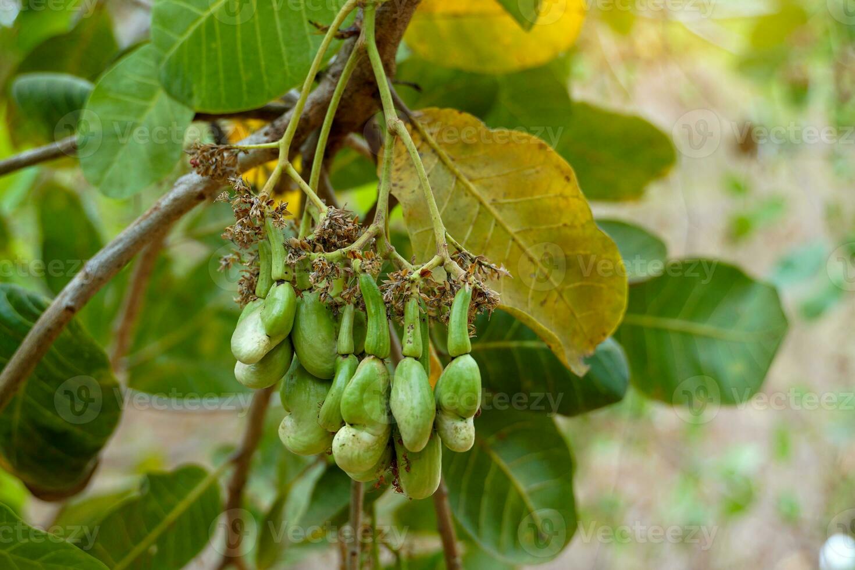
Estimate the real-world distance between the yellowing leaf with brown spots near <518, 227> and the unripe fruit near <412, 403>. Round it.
Around 12 centimeters.
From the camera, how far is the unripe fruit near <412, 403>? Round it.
It's 34 centimeters away.
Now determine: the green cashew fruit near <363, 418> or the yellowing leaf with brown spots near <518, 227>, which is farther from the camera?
The yellowing leaf with brown spots lies farther out.
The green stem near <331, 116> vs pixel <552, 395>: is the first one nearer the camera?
yep
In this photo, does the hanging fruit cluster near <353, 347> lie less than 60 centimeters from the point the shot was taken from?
yep
